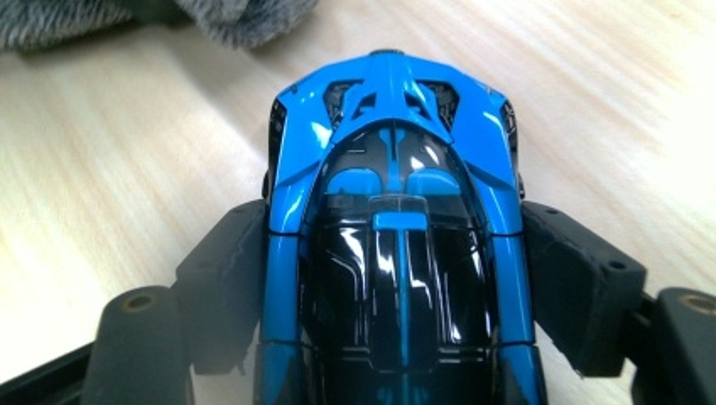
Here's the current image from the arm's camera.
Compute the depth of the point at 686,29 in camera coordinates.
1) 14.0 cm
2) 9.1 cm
1
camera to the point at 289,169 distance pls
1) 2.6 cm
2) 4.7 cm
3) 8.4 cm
3
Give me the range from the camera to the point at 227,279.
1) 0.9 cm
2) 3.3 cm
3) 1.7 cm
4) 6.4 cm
4
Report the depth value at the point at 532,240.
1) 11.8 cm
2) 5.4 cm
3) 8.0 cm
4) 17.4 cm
3
